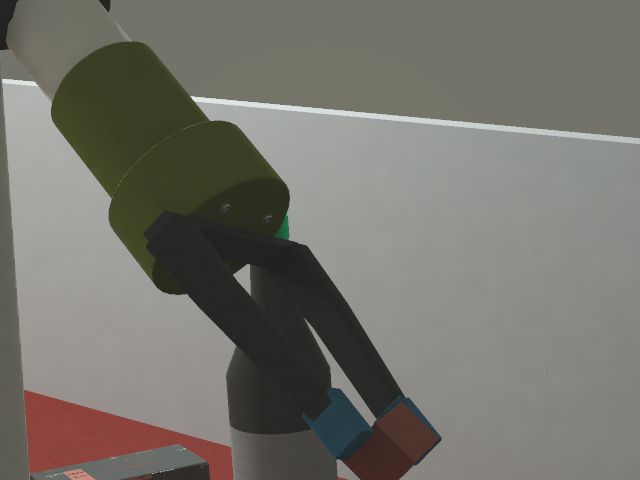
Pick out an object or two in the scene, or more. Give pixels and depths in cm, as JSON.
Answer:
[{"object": "block", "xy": [392, 446], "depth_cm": 85.3}]

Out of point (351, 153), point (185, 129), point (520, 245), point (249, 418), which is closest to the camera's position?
point (185, 129)

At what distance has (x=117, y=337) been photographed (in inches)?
83.96

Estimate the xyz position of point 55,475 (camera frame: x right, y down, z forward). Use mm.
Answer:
(-212, 188, 1731)

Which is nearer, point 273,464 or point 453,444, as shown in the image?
point 273,464

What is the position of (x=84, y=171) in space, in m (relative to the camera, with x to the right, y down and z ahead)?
(-0.231, -0.067, 2.122)

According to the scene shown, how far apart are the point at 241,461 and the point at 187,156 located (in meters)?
0.68

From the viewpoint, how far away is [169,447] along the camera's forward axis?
1785 millimetres

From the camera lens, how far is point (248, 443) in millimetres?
1548

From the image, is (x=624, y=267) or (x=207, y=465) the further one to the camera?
(x=207, y=465)

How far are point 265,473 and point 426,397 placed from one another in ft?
0.98

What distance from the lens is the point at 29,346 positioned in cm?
225.4

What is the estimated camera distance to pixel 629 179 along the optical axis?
160.4cm

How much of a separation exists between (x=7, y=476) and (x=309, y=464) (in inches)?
12.91

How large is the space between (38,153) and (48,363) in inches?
8.74

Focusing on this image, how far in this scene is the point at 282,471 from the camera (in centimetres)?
154.4

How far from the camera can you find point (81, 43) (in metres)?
0.96

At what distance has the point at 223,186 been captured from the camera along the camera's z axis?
0.90 m
